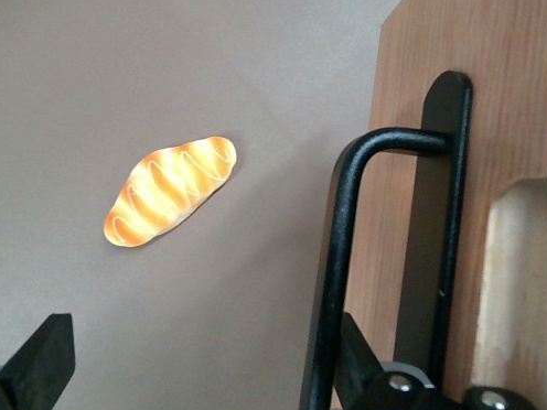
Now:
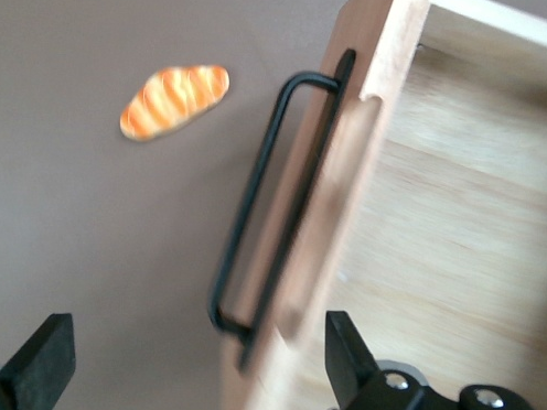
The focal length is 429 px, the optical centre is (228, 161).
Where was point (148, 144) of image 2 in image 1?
[144, 251]
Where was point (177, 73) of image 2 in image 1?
[166, 155]
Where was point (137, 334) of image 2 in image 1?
out of view
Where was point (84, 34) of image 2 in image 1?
[46, 127]
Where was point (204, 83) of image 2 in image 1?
[204, 161]
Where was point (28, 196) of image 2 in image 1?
[2, 346]
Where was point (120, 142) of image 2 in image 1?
[109, 254]
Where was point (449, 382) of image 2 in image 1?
out of view
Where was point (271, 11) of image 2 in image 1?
[272, 55]
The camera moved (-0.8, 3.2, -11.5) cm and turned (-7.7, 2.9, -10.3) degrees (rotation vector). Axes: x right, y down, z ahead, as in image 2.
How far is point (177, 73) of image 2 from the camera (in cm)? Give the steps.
In image 1: (166, 155)
Lens distortion: small
Without the rotation = (166, 155) rotated by (7.7, -2.9, 10.3) degrees = (150, 84)
Parallax in x = 150 - 177 = -27 px
Pixels from centre = 150 - 228 = -78 px
Depth = (focal length * move right - pixels from centre * move ahead) / parallax = (429 * (-0.8) - (-78) * (-11.5)) / (-27) = (-343.2 - 897) / (-27) = -1240.2 / (-27) = 45.9 cm
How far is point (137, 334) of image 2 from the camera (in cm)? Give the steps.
In image 1: out of view, so can't triangulate
Depth ~ 50.8 cm
